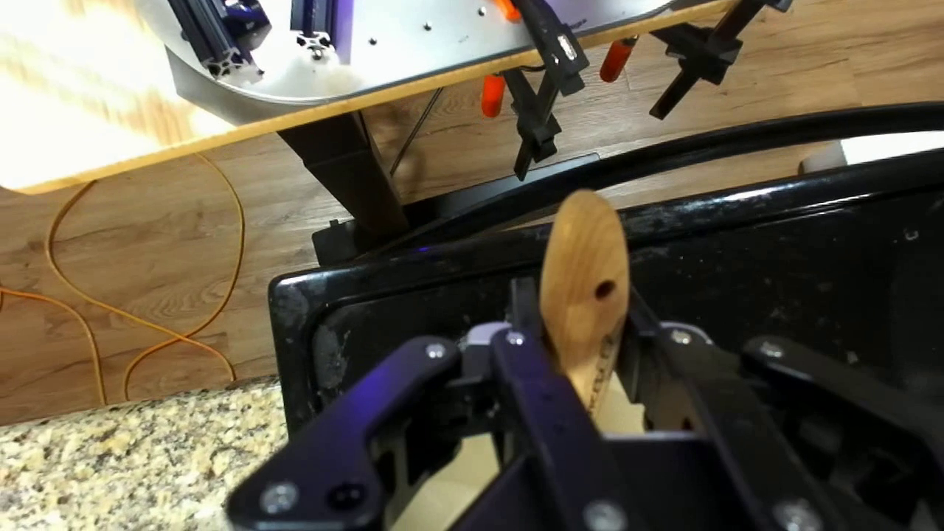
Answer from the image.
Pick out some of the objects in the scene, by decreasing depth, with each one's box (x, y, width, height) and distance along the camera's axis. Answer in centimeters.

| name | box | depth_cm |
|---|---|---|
| black clamp | [650, 0, 142, 119] | 46.2 |
| metal plate | [136, 0, 537, 105] | 37.8 |
| black plastic tray | [269, 156, 675, 277] | 35.4 |
| black clamp | [503, 0, 86, 181] | 34.8 |

